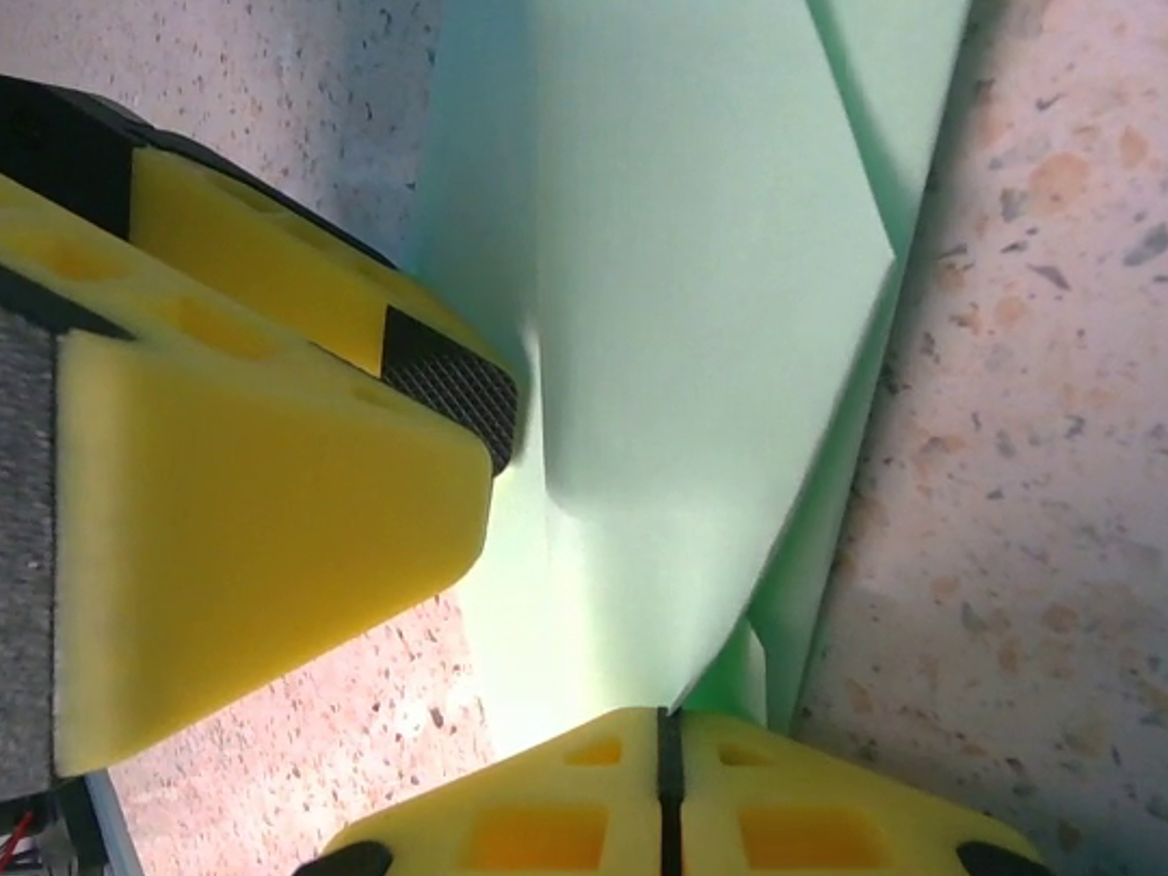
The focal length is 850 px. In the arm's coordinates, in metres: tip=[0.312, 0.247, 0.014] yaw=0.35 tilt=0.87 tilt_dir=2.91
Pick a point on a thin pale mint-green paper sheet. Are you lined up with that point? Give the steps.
Thin pale mint-green paper sheet: at (686, 111)
Going straight down, the gripper lands at: (714, 735)
Error right in the picture ≈ 0.001 m
Error up in the picture ≈ 0.071 m
Picture right, in the arm's axes = (cos(yaw), sin(yaw)) = (cos(0.35), sin(0.35)) = (0.939, 0.343)
Picture up, in the arm's axes = (-sin(yaw), cos(yaw)) = (-0.343, 0.939)
Move = error right × picture right + error up × picture up = 0.001 × (0.939, 0.343) + 0.071 × (-0.343, 0.939) = (-0.023, 0.067) m
Target = tip + move = (0.312, 0.247) + (-0.023, 0.067) = (0.289, 0.314) m
Length of the move = √((-0.023)² + 0.067²) = 0.071 m
Lined up (within 0.02 m)? 0.071 ≥ 0.02, so no
